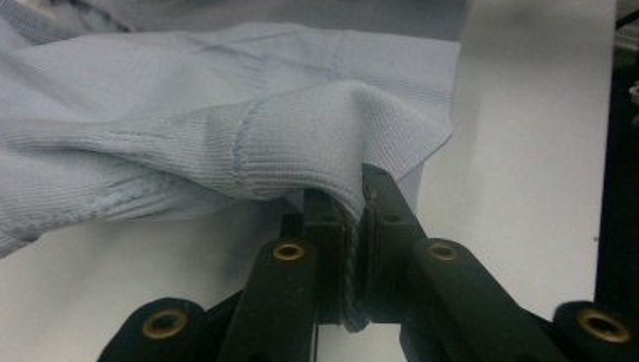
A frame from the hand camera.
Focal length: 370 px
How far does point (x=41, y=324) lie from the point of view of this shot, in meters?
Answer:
0.173
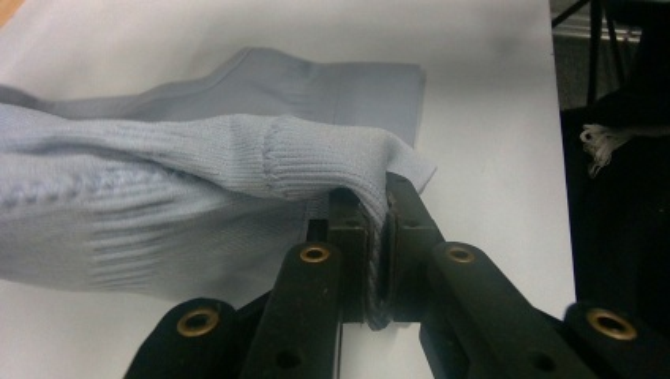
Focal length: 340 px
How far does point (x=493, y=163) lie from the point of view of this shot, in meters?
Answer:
0.221
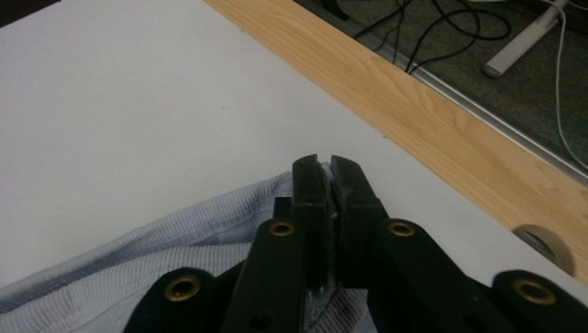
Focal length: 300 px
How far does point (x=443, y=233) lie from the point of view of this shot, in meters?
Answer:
0.231
